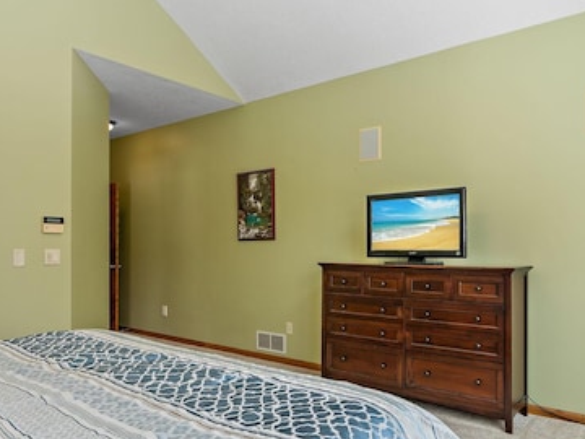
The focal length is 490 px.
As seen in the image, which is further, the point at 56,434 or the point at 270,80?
the point at 270,80

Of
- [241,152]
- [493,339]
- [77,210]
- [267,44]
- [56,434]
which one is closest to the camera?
[56,434]

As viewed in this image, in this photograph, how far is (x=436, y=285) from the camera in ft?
10.4

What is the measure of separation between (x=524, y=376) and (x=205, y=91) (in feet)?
11.4

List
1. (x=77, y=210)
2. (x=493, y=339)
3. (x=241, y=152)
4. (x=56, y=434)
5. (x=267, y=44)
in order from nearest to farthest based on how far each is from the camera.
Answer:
(x=56, y=434)
(x=493, y=339)
(x=77, y=210)
(x=267, y=44)
(x=241, y=152)

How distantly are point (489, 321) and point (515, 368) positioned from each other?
1.40 feet

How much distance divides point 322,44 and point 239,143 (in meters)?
1.37

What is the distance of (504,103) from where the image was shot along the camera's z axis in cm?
348

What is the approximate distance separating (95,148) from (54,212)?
2.31 ft

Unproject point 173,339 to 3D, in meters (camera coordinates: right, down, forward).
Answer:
(-1.36, 1.36, 5.45)

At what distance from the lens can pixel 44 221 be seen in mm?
3281

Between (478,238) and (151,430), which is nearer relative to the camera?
(151,430)

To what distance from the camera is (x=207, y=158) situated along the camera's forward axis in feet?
17.2

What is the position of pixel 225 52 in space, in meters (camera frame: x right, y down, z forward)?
(-0.61, -1.48, 4.42)

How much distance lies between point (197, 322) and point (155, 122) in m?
2.29

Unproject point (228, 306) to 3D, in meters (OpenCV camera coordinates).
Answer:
(-0.66, 0.90, 4.96)

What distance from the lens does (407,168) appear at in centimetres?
390

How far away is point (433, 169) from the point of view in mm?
3771

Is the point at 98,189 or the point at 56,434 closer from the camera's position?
the point at 56,434

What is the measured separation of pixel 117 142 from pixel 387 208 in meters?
4.06

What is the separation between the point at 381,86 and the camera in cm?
407

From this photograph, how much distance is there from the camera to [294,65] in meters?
4.33

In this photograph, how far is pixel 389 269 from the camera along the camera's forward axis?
11.0 ft
